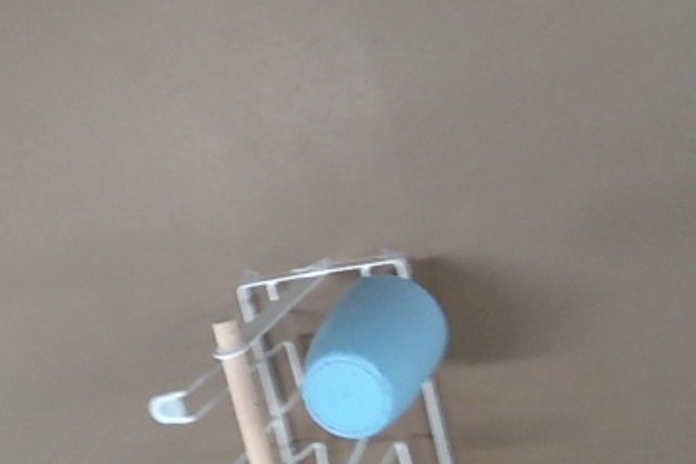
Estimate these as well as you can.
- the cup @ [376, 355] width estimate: 7 cm
